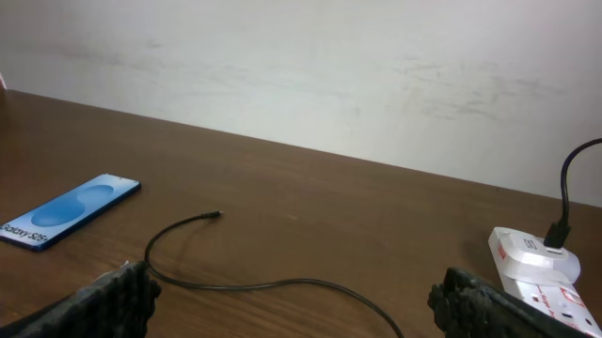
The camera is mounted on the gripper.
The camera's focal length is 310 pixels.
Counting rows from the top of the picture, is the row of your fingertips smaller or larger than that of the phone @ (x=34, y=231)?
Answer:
larger
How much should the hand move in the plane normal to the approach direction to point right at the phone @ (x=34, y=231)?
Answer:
left 309 mm, then down 143 mm
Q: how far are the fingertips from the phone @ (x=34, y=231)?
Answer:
about 403 mm
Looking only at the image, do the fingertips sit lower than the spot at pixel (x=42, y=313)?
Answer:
no
